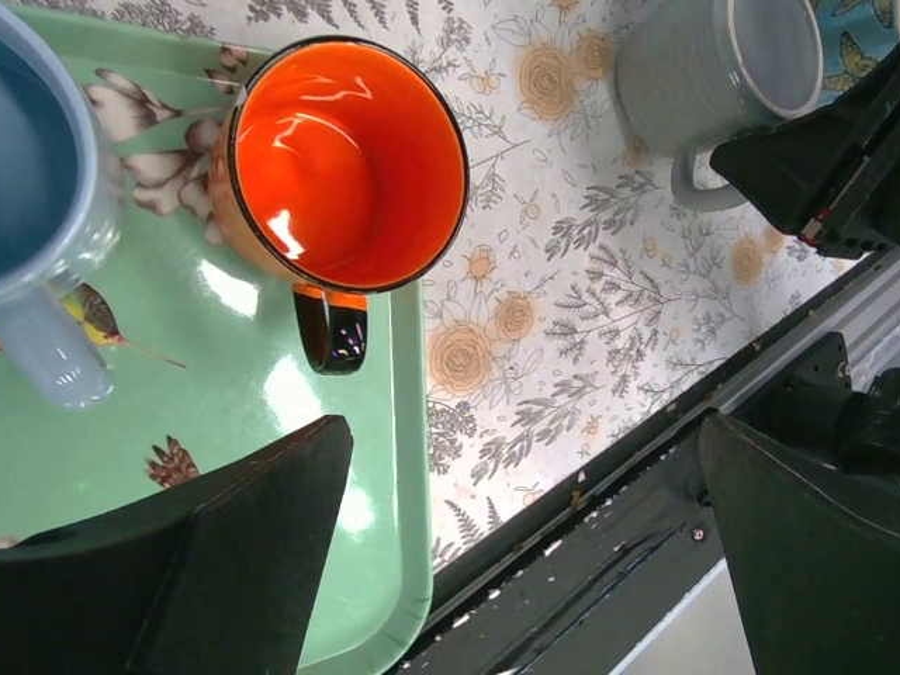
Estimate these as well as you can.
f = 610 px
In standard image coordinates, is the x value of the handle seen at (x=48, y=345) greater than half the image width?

no

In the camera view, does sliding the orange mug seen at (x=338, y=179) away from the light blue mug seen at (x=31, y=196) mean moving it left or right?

right

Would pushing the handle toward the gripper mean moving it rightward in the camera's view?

yes

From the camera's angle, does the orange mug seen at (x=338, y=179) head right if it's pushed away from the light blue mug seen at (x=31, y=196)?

yes

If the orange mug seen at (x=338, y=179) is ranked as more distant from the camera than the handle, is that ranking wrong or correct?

correct

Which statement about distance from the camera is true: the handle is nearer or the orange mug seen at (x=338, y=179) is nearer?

the handle is nearer

